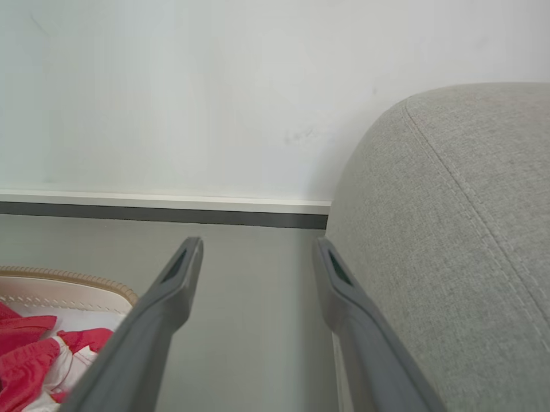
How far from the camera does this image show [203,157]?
49.0 cm

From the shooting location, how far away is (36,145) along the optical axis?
47.7cm

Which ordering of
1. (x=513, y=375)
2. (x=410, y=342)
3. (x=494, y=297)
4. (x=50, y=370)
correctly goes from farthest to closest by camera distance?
1. (x=50, y=370)
2. (x=410, y=342)
3. (x=494, y=297)
4. (x=513, y=375)

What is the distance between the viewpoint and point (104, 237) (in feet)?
1.792

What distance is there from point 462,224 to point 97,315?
398mm

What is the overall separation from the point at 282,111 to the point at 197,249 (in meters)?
0.375

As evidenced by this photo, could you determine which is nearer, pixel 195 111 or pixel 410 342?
pixel 410 342

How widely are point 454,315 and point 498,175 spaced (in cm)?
8.8

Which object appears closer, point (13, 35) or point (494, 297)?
point (494, 297)

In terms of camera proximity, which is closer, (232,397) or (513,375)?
(513,375)

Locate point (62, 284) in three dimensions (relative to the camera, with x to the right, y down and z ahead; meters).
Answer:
(-0.257, 0.094, 0.312)

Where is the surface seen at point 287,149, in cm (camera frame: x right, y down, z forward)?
(2.0, -9.4, 47.7)

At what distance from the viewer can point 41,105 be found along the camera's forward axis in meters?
0.429

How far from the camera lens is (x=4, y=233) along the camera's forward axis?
53.8cm

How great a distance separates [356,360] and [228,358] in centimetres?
38.5

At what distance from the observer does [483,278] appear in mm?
133

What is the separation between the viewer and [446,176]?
0.608 ft

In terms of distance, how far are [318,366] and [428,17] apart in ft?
1.580

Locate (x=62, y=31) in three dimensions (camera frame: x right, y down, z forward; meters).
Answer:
(-0.286, -0.236, 0.364)

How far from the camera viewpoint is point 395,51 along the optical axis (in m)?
0.380

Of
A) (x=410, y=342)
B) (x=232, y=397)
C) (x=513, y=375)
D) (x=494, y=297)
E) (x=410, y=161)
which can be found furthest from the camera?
(x=232, y=397)

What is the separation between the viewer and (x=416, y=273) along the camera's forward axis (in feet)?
0.542

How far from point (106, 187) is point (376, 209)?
1.710 ft
